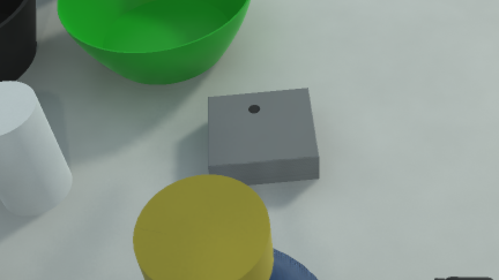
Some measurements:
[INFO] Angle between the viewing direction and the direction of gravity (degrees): 41°
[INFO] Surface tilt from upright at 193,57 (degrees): 22°
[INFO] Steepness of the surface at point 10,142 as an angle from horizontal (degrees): 90°
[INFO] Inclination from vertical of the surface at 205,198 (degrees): 90°
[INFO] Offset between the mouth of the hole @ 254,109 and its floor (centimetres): 0.7 cm
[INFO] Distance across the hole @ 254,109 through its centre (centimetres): 0.7 cm
